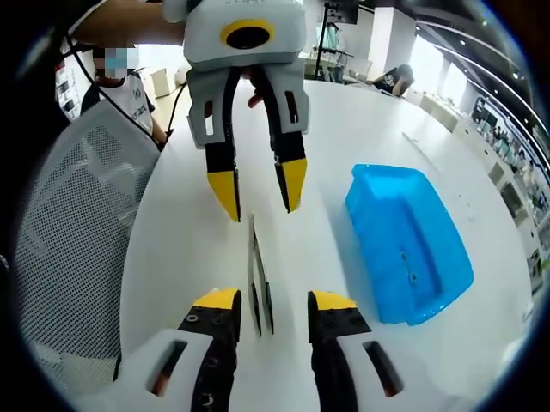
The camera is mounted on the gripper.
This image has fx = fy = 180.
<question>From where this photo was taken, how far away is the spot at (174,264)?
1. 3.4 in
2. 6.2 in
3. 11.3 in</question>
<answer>2</answer>
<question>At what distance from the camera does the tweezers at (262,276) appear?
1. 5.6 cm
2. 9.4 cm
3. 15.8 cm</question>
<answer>3</answer>
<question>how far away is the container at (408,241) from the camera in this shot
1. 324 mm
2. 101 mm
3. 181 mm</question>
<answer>3</answer>
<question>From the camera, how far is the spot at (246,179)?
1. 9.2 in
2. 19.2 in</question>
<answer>1</answer>
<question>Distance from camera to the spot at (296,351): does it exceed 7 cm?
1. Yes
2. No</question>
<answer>1</answer>
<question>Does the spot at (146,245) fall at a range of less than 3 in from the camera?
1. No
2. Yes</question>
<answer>1</answer>
